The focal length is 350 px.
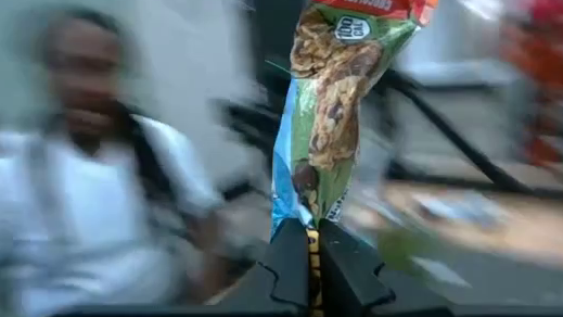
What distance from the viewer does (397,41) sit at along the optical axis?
0.108 m

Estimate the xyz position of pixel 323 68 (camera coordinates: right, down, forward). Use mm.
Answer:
(13, -27, 107)

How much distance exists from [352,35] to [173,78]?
6.407 ft

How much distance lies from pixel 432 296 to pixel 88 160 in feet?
2.305

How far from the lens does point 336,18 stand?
10.9cm

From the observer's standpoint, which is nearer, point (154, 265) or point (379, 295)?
point (379, 295)

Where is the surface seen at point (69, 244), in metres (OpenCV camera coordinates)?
(-0.381, 0.155, 0.616)

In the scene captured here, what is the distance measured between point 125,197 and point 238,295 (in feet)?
2.213

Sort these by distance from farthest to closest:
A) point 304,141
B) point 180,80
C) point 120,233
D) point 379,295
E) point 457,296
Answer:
point 180,80, point 120,233, point 457,296, point 304,141, point 379,295

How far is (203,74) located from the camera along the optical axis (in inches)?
76.15

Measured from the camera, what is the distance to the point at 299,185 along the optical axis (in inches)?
3.94

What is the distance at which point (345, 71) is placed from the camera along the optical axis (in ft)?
0.346

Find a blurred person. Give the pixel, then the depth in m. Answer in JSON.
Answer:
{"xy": [89, 192], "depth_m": 0.637}

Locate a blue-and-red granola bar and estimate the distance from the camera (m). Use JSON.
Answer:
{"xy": [333, 104], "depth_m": 0.103}

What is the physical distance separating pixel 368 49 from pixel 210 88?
1.930m

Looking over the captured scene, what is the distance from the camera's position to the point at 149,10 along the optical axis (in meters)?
1.824

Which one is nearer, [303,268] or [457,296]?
[303,268]

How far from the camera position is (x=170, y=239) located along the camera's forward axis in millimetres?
699

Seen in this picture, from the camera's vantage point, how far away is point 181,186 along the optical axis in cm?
70.9
